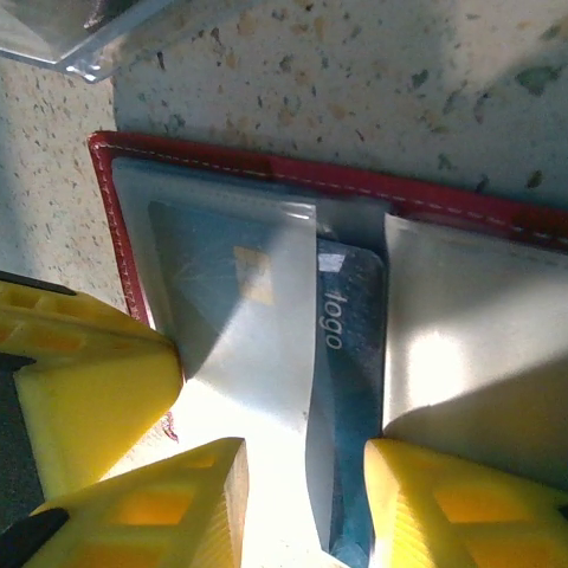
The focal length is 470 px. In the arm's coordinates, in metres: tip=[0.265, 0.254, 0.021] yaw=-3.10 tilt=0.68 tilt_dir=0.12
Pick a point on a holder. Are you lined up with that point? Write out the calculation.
Holder: pixel (491, 207)
Where the gripper would land if it went straight down: (323, 447)
Error right in the picture ≈ 0.022 m
Error up in the picture ≈ 0.055 m
Picture right, in the arm's axes = (cos(yaw), sin(yaw)) = (cos(-3.10), sin(-3.10)) = (-0.999, -0.042)
Picture up, in the arm's axes = (-sin(yaw), cos(yaw)) = (0.042, -0.999)
Move = error right * picture right + error up * picture up = 0.022 * (-0.999, -0.042) + 0.055 * (0.042, -0.999) = (-0.020, -0.056) m
Target = tip + move = (0.265, 0.254) + (-0.020, -0.056) = (0.245, 0.198) m
Distance to move = sqrt((-0.020)^2 + (-0.056)^2) = 0.059 m
Lined up (within 0.02 m)? 0.059 >= 0.02, so no
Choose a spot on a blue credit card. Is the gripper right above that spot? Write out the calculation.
Blue credit card: pixel (347, 354)
Where the gripper would land if it went straight down: (323, 447)
Error right in the picture ≈ 0.004 m
Error up in the picture ≈ 0.026 m
Picture right, in the arm's axes = (cos(yaw), sin(yaw)) = (cos(-3.10), sin(-3.10)) = (-0.999, -0.042)
Picture up, in the arm's axes = (-sin(yaw), cos(yaw)) = (0.042, -0.999)
Move = error right * picture right + error up * picture up = 0.004 * (-0.999, -0.042) + 0.026 * (0.042, -0.999) = (-0.003, -0.026) m
Target = tip + move = (0.265, 0.254) + (-0.003, -0.026) = (0.262, 0.228) m
Distance to move = sqrt((-0.003)^2 + (-0.026)^2) = 0.026 m
Lined up (within 0.02 m)? 0.026 >= 0.02, so no
